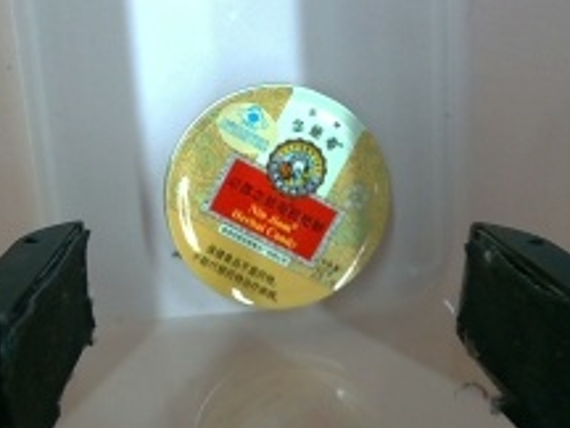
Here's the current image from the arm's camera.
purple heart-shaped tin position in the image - not visible
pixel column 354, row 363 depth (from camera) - 21.7 centimeters
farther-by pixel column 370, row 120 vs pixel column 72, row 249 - 11.3 centimeters
